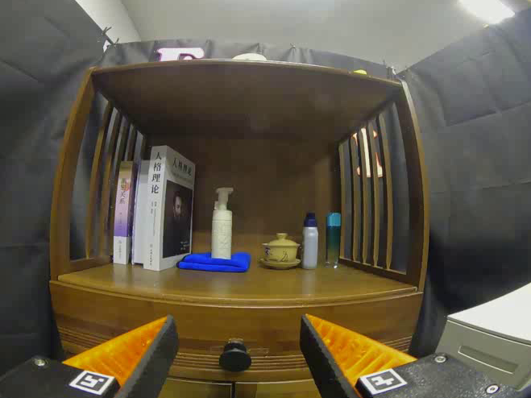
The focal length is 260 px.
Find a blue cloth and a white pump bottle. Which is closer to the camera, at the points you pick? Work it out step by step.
Blue cloth: at (197, 260), depth ≈ 49.3 cm
White pump bottle: at (221, 214), depth ≈ 56.4 cm
Depths: 49.3 < 56.4
Answer: blue cloth
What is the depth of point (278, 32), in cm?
160.9
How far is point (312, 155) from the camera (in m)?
0.692
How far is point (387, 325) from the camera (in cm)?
28.6
